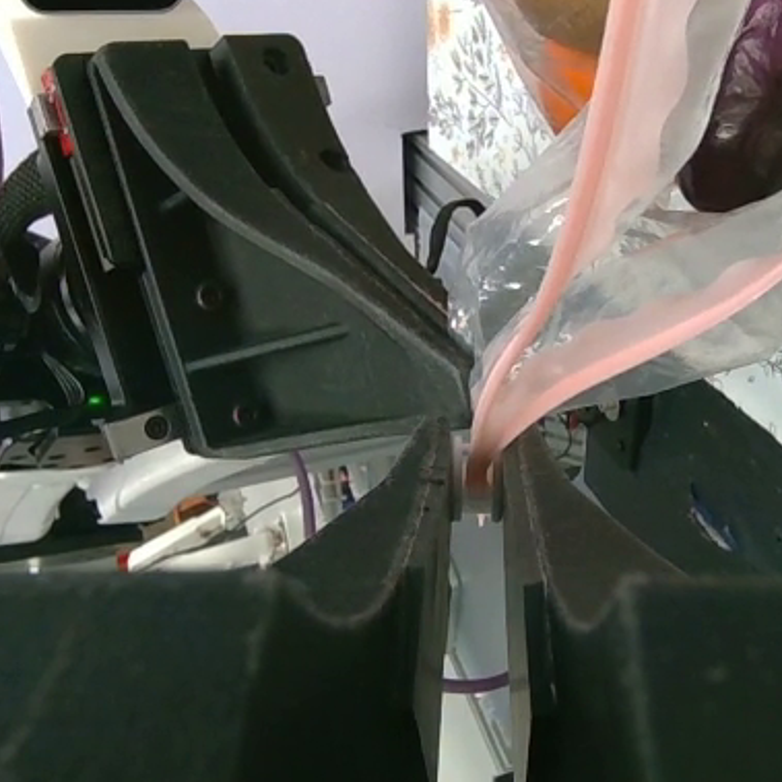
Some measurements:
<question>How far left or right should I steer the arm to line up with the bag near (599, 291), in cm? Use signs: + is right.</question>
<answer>2.2</answer>
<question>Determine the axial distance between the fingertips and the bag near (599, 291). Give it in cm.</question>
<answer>2.2</answer>
